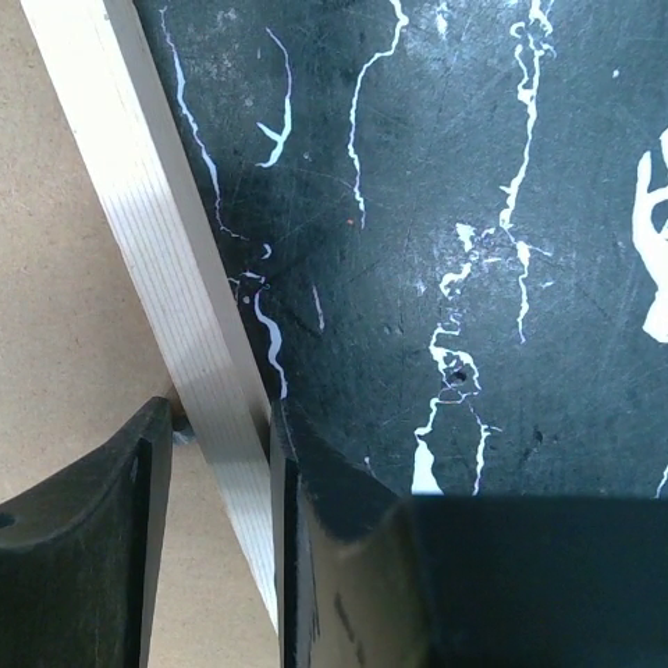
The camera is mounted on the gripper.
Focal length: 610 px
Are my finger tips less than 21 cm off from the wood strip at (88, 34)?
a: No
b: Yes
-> b
